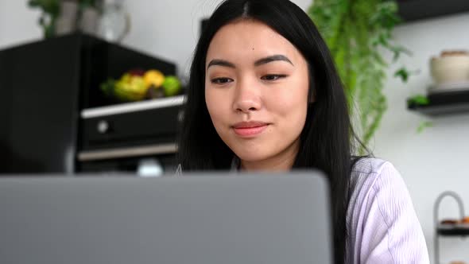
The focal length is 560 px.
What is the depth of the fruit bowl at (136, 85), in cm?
263.3
